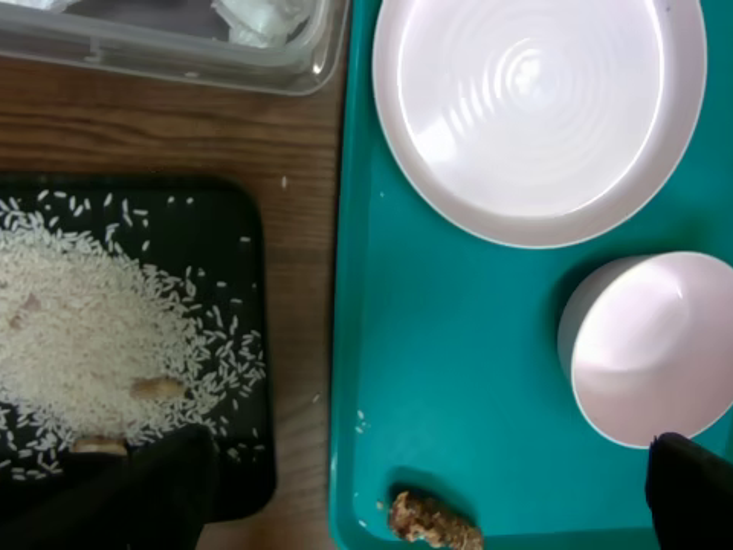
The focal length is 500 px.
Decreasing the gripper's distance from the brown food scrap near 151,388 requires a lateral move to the left.
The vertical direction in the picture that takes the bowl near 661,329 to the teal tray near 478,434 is down.
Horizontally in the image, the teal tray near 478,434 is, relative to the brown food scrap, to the right.
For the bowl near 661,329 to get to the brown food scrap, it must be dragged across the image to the left.
